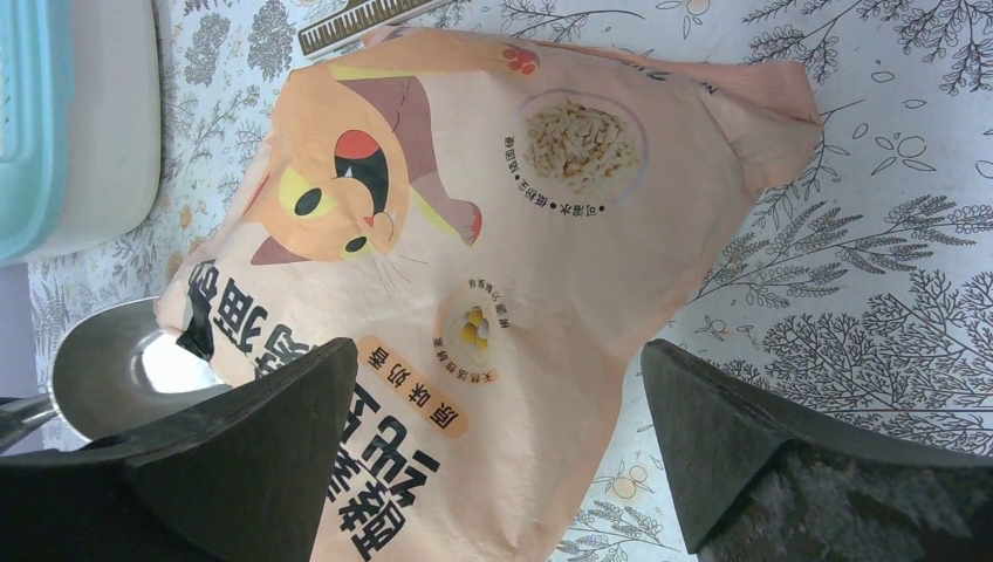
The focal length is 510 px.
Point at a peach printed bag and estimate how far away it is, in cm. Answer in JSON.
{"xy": [501, 187], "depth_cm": 17.8}
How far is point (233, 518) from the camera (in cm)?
8.3
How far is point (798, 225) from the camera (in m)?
0.21
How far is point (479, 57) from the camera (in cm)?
18.6
